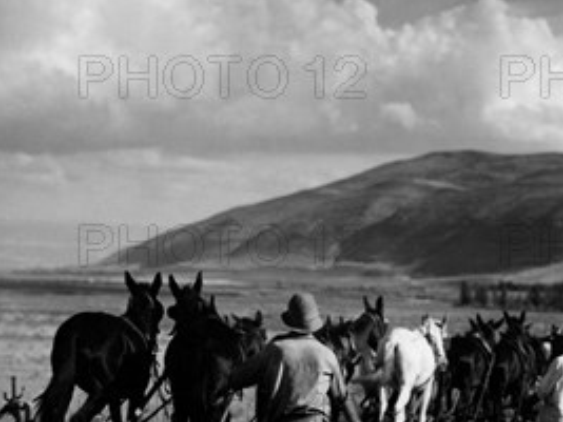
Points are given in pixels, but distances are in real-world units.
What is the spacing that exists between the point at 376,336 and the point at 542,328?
39643mm

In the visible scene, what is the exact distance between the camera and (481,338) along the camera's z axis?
1807 centimetres

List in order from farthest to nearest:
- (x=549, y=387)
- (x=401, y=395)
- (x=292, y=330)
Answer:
1. (x=401, y=395)
2. (x=549, y=387)
3. (x=292, y=330)

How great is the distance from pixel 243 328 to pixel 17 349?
21868 millimetres

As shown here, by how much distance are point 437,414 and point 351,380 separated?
2094 mm

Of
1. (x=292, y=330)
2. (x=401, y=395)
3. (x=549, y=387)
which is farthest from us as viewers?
(x=401, y=395)

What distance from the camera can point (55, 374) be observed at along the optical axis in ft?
34.3

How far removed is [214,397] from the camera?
1148 centimetres

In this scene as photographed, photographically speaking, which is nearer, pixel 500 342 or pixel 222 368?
pixel 222 368

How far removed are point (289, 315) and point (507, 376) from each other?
9626mm

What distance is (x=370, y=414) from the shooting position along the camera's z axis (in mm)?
17283

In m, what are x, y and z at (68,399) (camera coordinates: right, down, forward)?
(-1.96, 1.73, 10.19)

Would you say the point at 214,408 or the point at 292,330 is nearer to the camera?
the point at 292,330

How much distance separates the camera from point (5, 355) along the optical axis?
3122 centimetres

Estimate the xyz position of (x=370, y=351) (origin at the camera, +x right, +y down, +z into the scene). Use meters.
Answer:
(1.36, 2.15, 16.97)

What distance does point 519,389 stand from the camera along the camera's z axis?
18580mm

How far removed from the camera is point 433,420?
18.1 meters

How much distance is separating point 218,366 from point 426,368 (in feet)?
18.8

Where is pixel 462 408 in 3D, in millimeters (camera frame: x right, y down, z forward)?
(2865, 3106, 17463)

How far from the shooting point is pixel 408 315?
65.7 meters

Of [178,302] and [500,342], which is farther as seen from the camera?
[500,342]

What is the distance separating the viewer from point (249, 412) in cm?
2025

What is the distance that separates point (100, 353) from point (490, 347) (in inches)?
363
